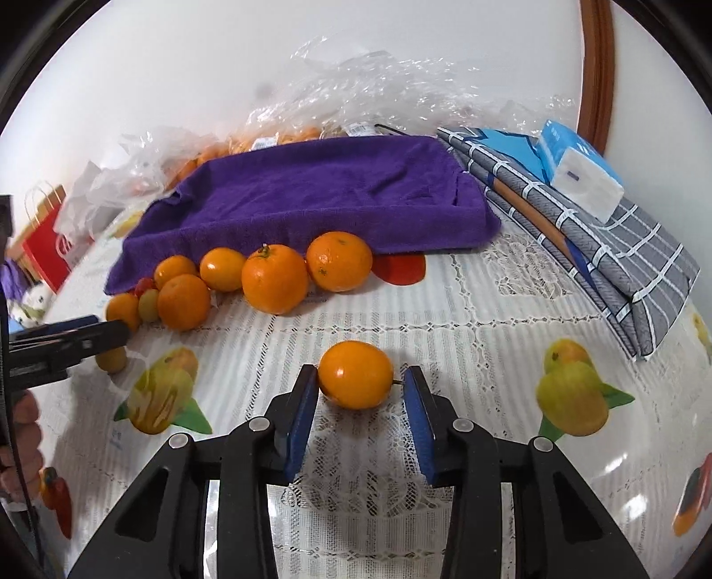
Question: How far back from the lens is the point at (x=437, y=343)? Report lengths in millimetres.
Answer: 145 mm

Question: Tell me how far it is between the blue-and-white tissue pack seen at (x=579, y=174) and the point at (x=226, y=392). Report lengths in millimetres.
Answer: 353 mm

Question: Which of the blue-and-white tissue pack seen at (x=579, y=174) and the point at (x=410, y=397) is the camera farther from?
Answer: the blue-and-white tissue pack seen at (x=579, y=174)

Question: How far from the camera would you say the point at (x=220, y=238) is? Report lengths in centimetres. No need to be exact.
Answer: 18 cm

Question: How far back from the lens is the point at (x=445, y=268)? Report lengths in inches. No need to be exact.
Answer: 7 in

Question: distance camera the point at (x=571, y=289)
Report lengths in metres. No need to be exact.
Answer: 0.16 m

